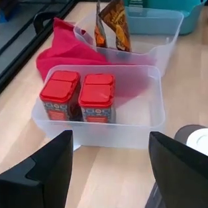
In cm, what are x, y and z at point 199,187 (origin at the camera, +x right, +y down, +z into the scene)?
(2.9, 2.5, 6.7)

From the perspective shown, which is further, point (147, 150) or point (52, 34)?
point (52, 34)

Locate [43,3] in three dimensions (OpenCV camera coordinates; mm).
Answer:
(-851, -1403, 2924)

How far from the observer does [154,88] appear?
37.2 centimetres

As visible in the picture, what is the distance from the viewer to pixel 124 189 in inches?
11.50

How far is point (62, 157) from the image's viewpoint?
0.080 metres

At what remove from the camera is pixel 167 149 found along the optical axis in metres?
0.086

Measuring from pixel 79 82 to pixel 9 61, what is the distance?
1919 millimetres

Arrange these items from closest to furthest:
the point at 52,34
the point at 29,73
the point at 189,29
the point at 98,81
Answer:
the point at 98,81 → the point at 29,73 → the point at 189,29 → the point at 52,34

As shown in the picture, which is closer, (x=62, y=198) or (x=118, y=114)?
(x=62, y=198)

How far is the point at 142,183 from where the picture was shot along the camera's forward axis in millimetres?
297

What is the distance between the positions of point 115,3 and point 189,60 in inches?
7.68

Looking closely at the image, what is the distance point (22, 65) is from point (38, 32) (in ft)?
0.568

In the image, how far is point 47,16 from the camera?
605mm

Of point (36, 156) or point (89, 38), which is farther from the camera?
point (89, 38)

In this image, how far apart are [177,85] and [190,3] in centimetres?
30.0

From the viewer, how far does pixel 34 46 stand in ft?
1.742

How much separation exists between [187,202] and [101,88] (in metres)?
0.239

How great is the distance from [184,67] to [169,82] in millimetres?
59

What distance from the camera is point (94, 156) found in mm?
328

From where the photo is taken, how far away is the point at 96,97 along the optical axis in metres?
0.293

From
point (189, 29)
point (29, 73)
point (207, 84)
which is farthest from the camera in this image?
point (189, 29)

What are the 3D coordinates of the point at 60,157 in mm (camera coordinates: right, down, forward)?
(-16, 20, 77)
